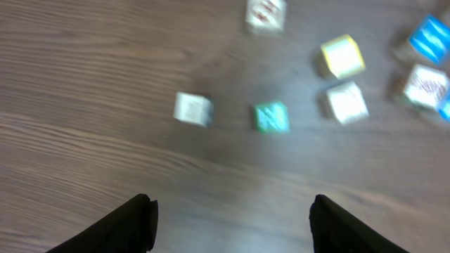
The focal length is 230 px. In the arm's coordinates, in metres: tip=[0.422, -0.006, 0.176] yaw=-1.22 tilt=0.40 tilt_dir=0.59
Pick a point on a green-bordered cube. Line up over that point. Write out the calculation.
Green-bordered cube: at (271, 112)
Going straight down, the gripper lands at: (239, 144)
Offset right in the picture ≈ 0.033 m
Offset up in the picture ≈ 0.039 m
Picture right, in the arm's axes = (cos(yaw), sin(yaw)) = (cos(-1.22), sin(-1.22)) = (0.344, -0.939)
Picture up, in the arm's axes = (-sin(yaw), cos(yaw)) = (0.939, 0.344)
Move = offset right × picture right + offset up × picture up = 0.033 × (0.344, -0.939) + 0.039 × (0.939, 0.344) = (0.048, -0.018) m
Target = tip + move = (0.422, -0.006) + (0.048, -0.018) = (0.470, -0.024) m
Length of the move = √(0.048² + (-0.018)²) = 0.051 m
Lined up already (within 0.02 m)? 0.051 ≥ 0.02, so no
